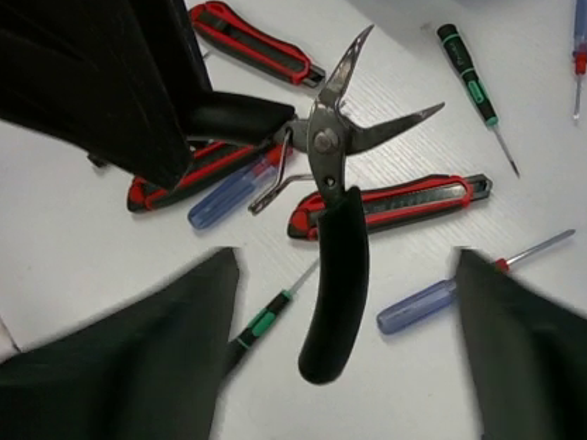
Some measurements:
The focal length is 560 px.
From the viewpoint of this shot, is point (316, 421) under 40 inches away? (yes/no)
Yes.
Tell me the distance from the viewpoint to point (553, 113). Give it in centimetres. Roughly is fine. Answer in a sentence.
Point (553, 113) lies at roughly 42 centimetres from the camera.
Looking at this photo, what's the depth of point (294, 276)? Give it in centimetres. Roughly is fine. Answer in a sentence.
Point (294, 276) lies at roughly 44 centimetres from the camera.
